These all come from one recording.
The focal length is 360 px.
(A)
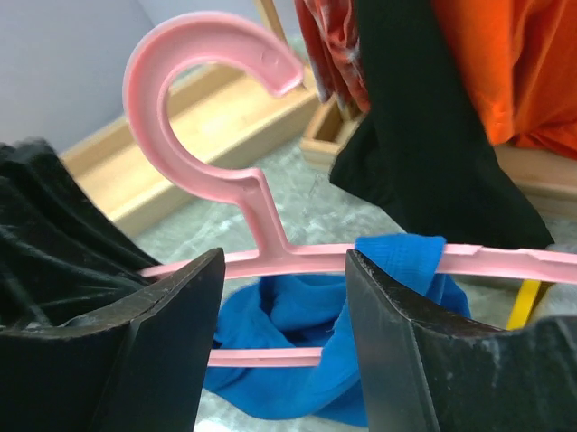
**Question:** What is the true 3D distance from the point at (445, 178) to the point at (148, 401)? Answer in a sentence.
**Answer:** The real-world distance between the point at (445, 178) and the point at (148, 401) is approximately 25 centimeters.

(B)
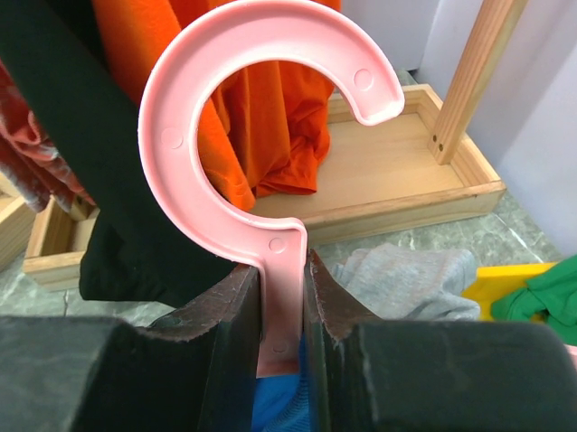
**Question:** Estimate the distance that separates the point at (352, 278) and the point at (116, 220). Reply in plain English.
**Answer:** Straight-line distance, the point at (352, 278) to the point at (116, 220): 20 centimeters.

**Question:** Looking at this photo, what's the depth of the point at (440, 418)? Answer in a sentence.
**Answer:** The distance from the camera to the point at (440, 418) is 3 centimeters.

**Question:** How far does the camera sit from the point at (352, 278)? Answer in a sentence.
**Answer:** The distance from the camera to the point at (352, 278) is 33 centimeters.

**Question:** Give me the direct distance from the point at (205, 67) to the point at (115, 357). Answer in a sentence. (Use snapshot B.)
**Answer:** A straight line from the point at (205, 67) to the point at (115, 357) would be 8 centimeters long.

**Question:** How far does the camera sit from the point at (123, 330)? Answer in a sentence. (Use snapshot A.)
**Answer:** The range from the camera to the point at (123, 330) is 7 centimeters.

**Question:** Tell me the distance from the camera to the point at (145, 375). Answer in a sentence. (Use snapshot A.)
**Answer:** The distance between the lens and the point at (145, 375) is 8 centimeters.

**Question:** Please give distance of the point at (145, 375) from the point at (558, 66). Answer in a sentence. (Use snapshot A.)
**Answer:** From the point at (145, 375) to the point at (558, 66) it is 40 centimeters.

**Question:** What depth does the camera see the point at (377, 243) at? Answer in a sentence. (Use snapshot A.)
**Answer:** The camera depth at the point at (377, 243) is 17 centimeters.

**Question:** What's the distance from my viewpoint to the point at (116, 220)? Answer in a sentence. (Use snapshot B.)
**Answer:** From the look of it, the point at (116, 220) is 23 centimeters from the camera.

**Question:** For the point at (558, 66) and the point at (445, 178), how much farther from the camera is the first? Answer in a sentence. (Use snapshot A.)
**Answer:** The distance from the camera to the point at (558, 66) minus the distance to the point at (445, 178) comes out to 5 centimeters.

